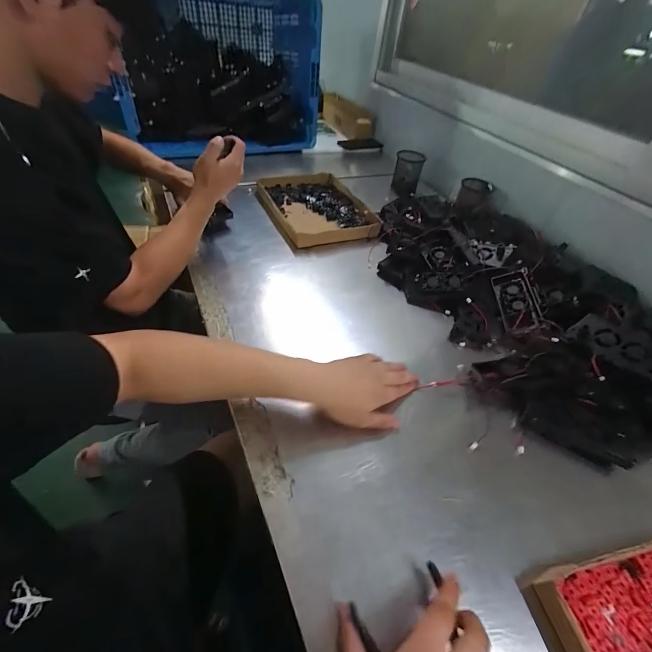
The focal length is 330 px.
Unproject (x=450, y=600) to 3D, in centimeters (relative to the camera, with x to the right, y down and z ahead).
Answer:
(11.2, 24.7, 30.1)

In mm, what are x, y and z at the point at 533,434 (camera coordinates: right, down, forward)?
(301, 158, 485)

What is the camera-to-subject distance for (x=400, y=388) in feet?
1.632

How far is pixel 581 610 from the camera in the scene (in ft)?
1.108

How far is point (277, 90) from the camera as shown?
42.11 inches

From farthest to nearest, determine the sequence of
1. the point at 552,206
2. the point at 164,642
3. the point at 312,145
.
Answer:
the point at 312,145, the point at 552,206, the point at 164,642

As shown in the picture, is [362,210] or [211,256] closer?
[211,256]

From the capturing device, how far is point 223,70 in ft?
3.697

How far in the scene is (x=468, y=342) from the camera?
1.972 feet

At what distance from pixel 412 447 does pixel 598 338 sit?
0.390 metres

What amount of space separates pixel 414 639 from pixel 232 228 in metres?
0.759

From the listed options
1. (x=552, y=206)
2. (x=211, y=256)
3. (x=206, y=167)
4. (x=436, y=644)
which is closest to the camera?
(x=436, y=644)

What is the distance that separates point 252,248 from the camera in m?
0.733

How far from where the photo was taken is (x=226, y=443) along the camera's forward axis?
2.153 ft

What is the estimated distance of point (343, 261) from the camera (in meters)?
0.740

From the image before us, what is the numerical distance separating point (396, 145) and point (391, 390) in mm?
1032

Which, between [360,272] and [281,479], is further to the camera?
[360,272]

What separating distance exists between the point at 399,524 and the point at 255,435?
0.677ft

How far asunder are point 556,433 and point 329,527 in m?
0.356

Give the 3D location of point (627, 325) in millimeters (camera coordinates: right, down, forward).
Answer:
(516, -1, 571)

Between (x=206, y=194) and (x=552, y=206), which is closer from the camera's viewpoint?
(x=206, y=194)

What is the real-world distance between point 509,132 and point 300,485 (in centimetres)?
94.2

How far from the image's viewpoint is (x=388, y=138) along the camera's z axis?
3.973ft
